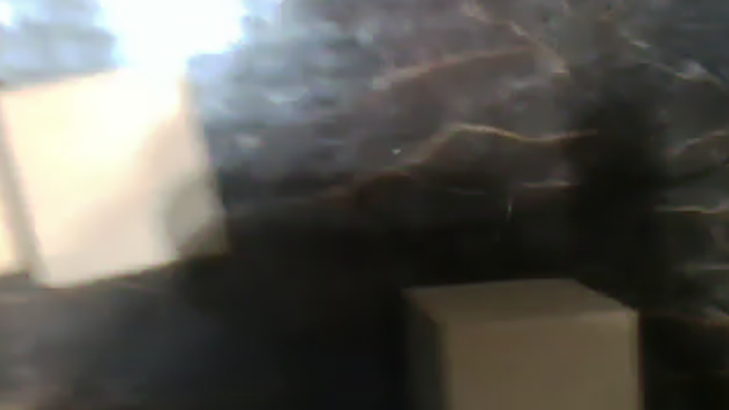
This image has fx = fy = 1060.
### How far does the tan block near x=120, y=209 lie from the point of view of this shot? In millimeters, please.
259 millimeters

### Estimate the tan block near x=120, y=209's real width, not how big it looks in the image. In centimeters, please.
4.6 centimeters

